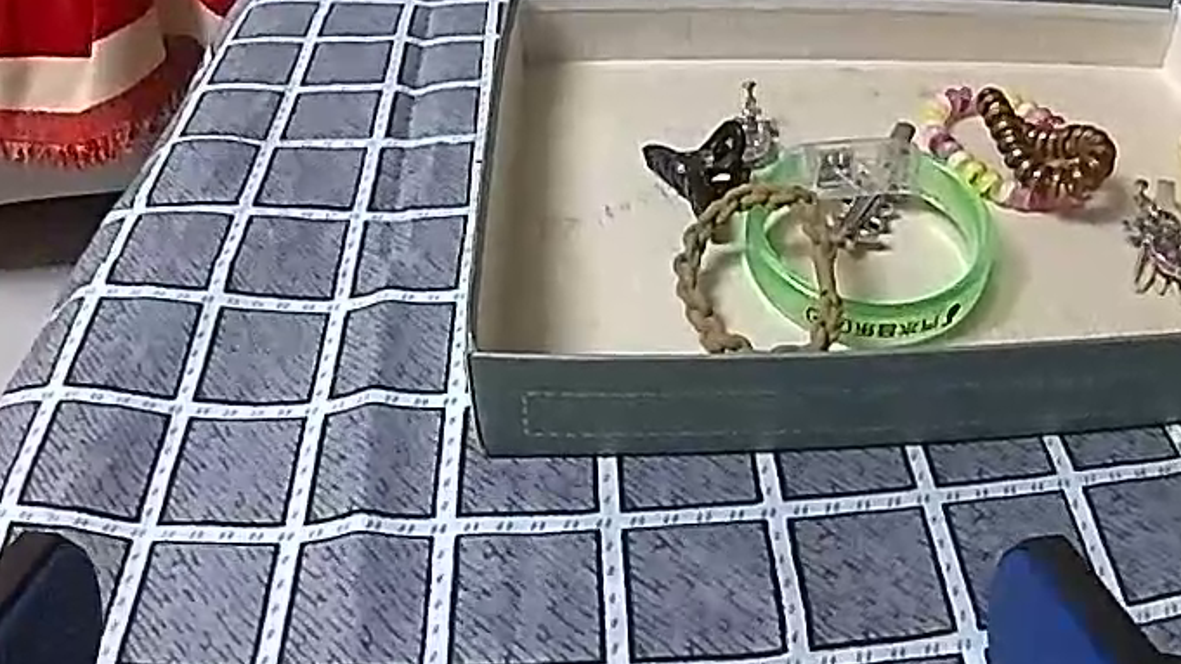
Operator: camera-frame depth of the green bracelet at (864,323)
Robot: 11.0 inches
